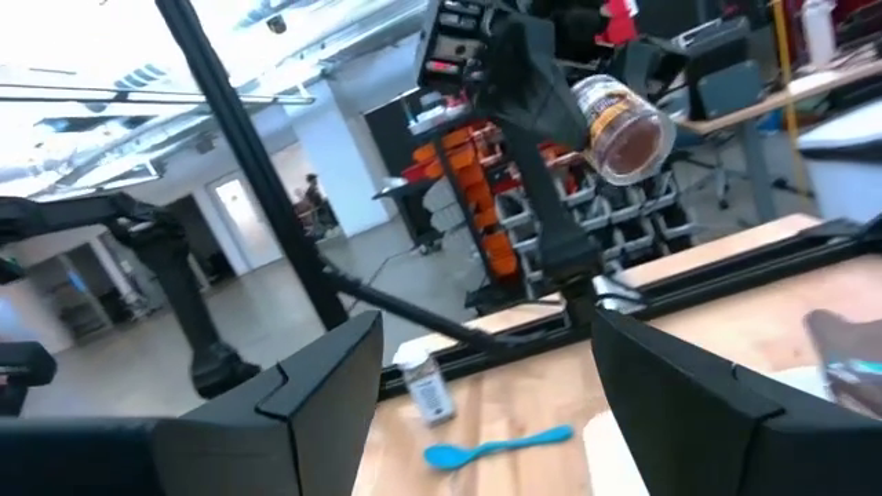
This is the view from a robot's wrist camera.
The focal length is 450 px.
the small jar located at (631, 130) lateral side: right
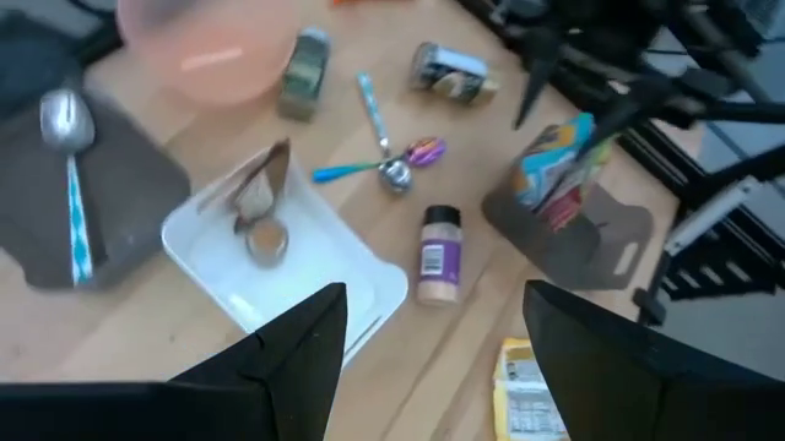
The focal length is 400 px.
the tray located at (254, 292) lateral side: left
